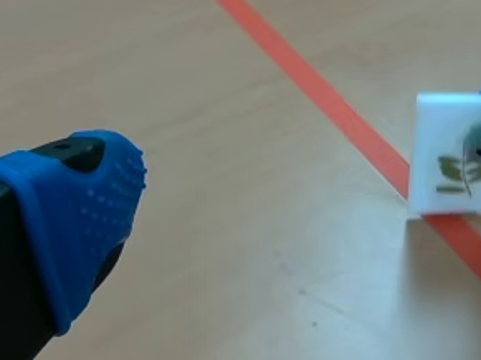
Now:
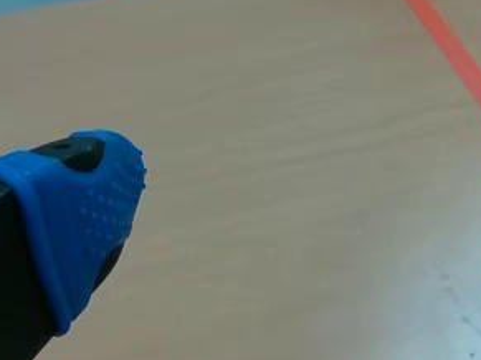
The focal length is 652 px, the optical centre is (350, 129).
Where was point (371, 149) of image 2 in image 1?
[185, 142]
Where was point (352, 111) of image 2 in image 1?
[161, 106]
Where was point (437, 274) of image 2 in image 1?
[269, 254]
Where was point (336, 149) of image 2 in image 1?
[149, 149]
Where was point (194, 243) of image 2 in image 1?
hidden
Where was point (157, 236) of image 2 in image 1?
out of view
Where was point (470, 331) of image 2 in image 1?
[309, 301]
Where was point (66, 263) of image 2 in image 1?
on the gripper
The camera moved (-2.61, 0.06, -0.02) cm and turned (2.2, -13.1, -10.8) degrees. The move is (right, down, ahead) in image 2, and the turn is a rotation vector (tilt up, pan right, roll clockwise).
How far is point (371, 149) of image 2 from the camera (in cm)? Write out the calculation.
In image 1: (185, 142)
Lens distortion: small
Corrected for the turn = (185, 142) rotated by (-2.2, 13.1, 10.8) degrees = (335, 150)
Parallax in x = 335 - 371 = -36 px
Pixels from centre = 335 - 350 = -15 px
Depth = (focal length * move right - pixels from centre * move ahead) / parallax = (652 * (-2.61) - (-15) * (-0.02)) / (-36) = (-1701.72 - 0.3) / (-36) = -1702.02 / (-36) = 47.3 cm
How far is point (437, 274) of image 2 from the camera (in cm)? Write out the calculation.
In image 1: (269, 254)
Lens distortion: small
Corrected for the turn = (269, 254) rotated by (-2.2, 13.1, 10.8) degrees = (393, 276)
Parallax in x = 393 - 437 = -44 px
Pixels from centre = 393 - 350 = 43 px
Depth = (focal length * move right - pixels from centre * move ahead) / parallax = (652 * (-2.61) - 43 * (-0.02)) / (-44) = (-1701.72 - (-0.86)) / (-44) = -1700.86 / (-44) = 38.7 cm
